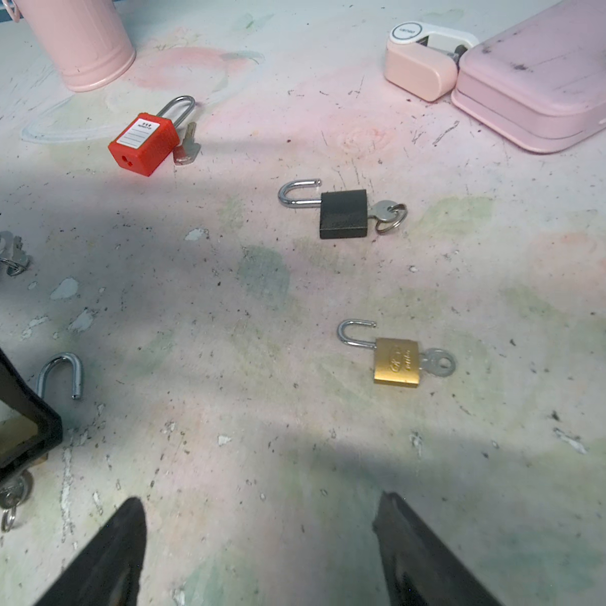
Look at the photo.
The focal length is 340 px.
[request] The heavy padlock at (148, 140) vs. the brass padlock at (401, 362): which is farther from the gripper fingertips?
(A) the brass padlock
(B) the heavy padlock
[reply] (B)
[request] How should the gripper move laterally to back off from the small key at (185, 152): to the right or to the left?
(A) left
(B) right
[reply] (B)
[request] If the small key at (185, 152) were pushed to the brass padlock at (401, 362), would it move closer to the viewer or farther from the viewer?
(A) closer
(B) farther
[reply] (A)
[request] Determine whether the brass padlock at (401, 362) is down or up from the small key at (185, 152) in the image.
(A) down
(B) up
[reply] (A)
